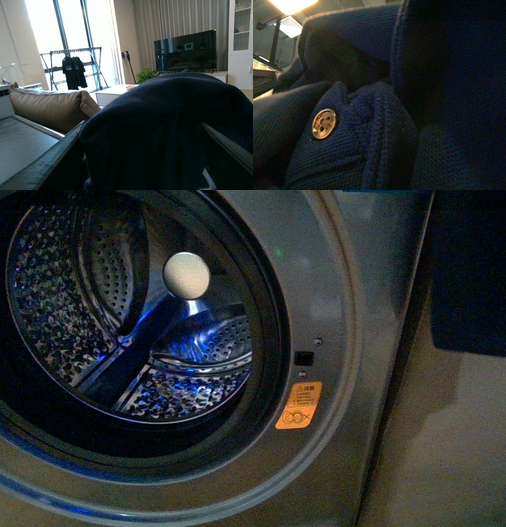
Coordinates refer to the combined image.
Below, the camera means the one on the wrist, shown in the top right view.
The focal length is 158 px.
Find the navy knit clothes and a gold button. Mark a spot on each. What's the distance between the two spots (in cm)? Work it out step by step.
Navy knit clothes: at (383, 131), depth ≈ 5.8 cm
Gold button: at (324, 124), depth ≈ 6.5 cm
Difference across the image ≈ 2.4 cm
Depth difference = 6.5 - 5.8 = 0.7 cm
Straight-line distance = √(difference across the image² + depth difference²) = √(2.4² + 0.7²) = 2.5 cm
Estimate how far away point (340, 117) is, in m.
0.065
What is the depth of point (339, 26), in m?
0.072
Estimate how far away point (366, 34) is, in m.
0.067
